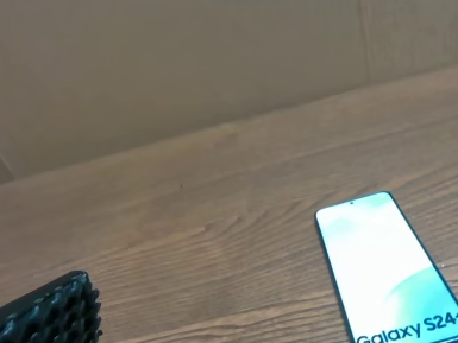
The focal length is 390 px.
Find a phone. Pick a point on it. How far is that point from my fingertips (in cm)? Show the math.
Where the fingertips would meet: pixel (278, 294), depth ~ 9.5 cm
Phone: pixel (406, 318), depth ~ 25.4 cm
Ahead = object depth - fingertip depth = 25.4 - 9.5 = 15.9 cm
Right of the fingertips ~ 8.3 cm
Down from the fingertips ~ 7.3 cm
Total distance = sqrt(ahead**2 + right**2 + down**2) = sqrt(15.9**2 + 8.3**2 + 7.3**2) = 19.4 cm
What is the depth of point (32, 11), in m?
0.556
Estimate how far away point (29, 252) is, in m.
0.445
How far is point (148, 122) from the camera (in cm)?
64.7
